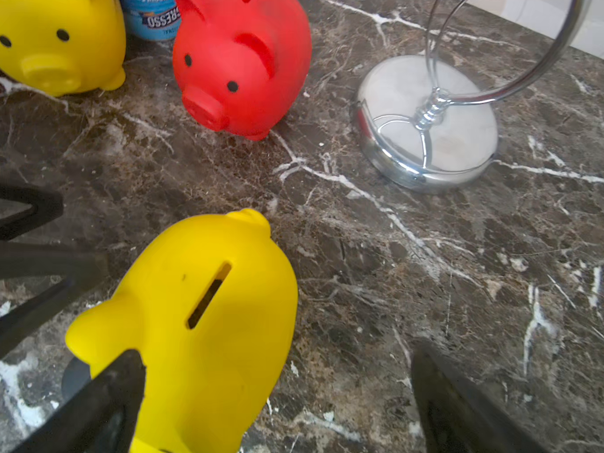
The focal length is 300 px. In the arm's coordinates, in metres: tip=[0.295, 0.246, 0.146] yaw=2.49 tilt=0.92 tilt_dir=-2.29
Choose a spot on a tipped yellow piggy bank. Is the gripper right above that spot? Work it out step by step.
Tipped yellow piggy bank: at (204, 313)
Where the gripper would land: (270, 360)
Gap right in the picture ≈ -0.031 m
Gap up in the picture ≈ 0.018 m
Picture right, in the arm's axes = (cos(yaw), sin(yaw)) = (cos(2.49), sin(2.49)) = (-0.795, 0.606)
Picture up, in the arm's axes = (-sin(yaw), cos(yaw)) = (-0.606, -0.795)
Move = gap right * picture right + gap up * picture up = -0.031 * (-0.795, 0.606) + 0.018 * (-0.606, -0.795) = (0.014, -0.033) m
New position = tip + move = (0.295, 0.246) + (0.014, -0.033) = (0.309, 0.213) m
Distance to move = sqrt(0.014^2 + (-0.033)^2) = 0.036 m
Lined up (within 0.02 m)? 0.036 >= 0.02, so no
